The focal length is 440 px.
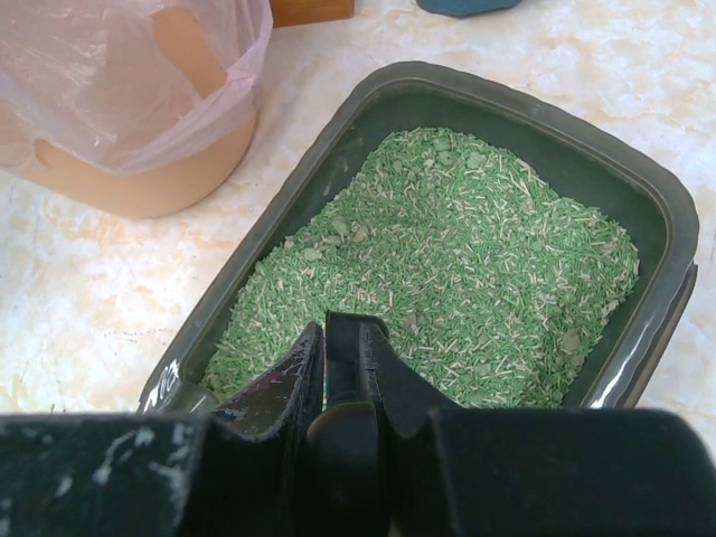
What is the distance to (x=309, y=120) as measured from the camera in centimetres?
41.3

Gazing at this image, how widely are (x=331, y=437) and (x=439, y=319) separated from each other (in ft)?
0.763

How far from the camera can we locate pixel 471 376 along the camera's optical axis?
292mm

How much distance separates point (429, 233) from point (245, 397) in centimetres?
27.5

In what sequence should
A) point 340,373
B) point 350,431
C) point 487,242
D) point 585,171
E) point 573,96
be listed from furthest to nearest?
1. point 573,96
2. point 487,242
3. point 585,171
4. point 340,373
5. point 350,431

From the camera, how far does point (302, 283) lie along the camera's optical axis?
326mm

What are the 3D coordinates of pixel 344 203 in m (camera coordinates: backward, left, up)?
(-0.364, 0.011, 0.057)

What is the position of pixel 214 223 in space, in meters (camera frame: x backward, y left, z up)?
(-0.404, 0.132, 0.045)

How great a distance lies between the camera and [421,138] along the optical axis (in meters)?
0.357

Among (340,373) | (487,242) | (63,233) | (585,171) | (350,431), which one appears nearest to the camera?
(350,431)

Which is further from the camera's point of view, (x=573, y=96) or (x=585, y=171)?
(x=573, y=96)

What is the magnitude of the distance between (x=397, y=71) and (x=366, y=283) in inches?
5.51

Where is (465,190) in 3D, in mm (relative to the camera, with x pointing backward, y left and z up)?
(-347, -85, 64)

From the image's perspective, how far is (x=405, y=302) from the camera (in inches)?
11.72

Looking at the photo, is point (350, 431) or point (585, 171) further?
point (585, 171)

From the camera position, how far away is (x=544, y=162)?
1.035ft

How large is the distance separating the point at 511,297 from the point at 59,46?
309mm

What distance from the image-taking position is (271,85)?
432 millimetres

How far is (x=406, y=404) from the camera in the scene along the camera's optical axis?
8.2 cm

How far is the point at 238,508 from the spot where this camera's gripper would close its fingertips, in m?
0.106

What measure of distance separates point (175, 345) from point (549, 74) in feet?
1.225

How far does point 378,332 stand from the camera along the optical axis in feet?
0.444

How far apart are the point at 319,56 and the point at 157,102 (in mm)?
206

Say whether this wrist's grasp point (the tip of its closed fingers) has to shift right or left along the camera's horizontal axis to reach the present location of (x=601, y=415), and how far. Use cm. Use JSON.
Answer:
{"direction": "right", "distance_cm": 2.3}

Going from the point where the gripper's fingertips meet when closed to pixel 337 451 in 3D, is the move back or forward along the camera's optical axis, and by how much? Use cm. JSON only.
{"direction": "back", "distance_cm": 7.6}

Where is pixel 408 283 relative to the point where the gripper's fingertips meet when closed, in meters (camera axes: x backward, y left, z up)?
(-0.158, -0.039, 0.012)

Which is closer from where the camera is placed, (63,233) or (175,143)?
(175,143)
